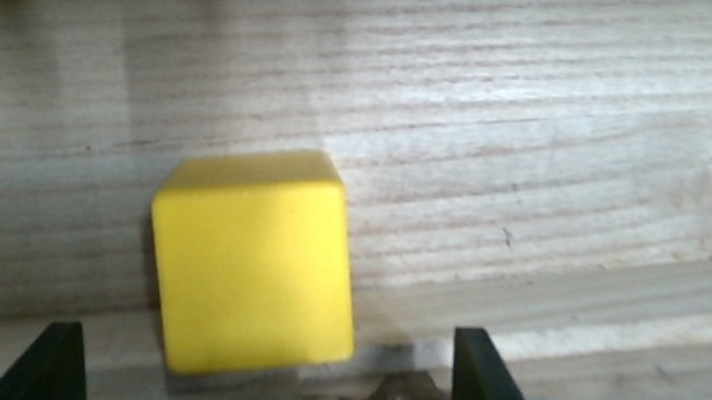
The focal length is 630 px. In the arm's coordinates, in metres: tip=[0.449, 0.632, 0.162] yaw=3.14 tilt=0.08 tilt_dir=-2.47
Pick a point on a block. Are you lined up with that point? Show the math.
Block: pixel (252, 264)
Where the gripper would land: (274, 341)
Error right in the picture ~ -0.005 m
Error up in the picture ~ 0.021 m
Picture right, in the arm's axes = (cos(yaw), sin(yaw)) = (cos(3.14), sin(3.14)) = (-1.000, 0.002)
Picture up, in the arm's axes = (-sin(yaw), cos(yaw)) = (-0.002, -1.000)
Move = error right * picture right + error up * picture up = -0.005 * (-1.000, 0.002) + 0.021 * (-0.002, -1.000) = (0.005, -0.021) m
Goal = tip + move = (0.449, 0.632) + (0.005, -0.021) = (0.454, 0.611) m
Length of the move = sqrt(0.005**2 + (-0.021)**2) = 0.022 m
Lined up (within 0.02 m)? 0.022 >= 0.02, so no
